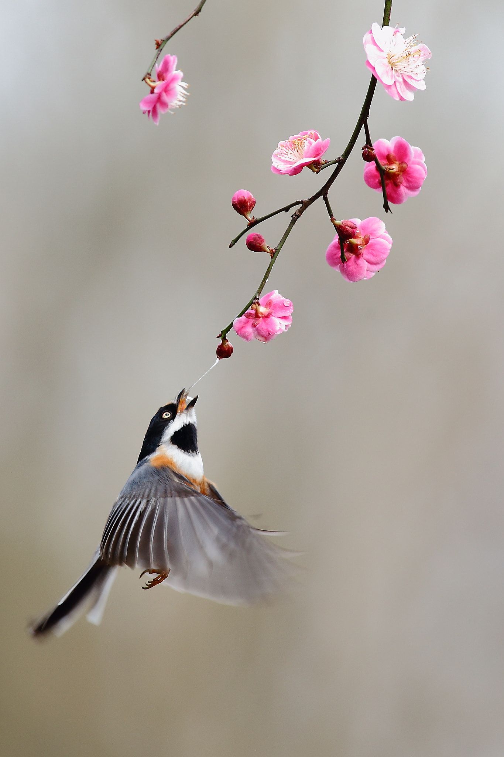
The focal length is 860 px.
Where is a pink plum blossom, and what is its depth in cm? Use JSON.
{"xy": [396, 60], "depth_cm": 26.8}
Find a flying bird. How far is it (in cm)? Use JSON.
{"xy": [174, 532], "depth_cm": 32.2}
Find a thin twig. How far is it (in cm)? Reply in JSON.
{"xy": [379, 168], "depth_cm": 26.8}
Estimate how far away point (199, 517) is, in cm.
32.8
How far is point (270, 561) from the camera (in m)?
0.31
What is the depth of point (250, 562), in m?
0.32
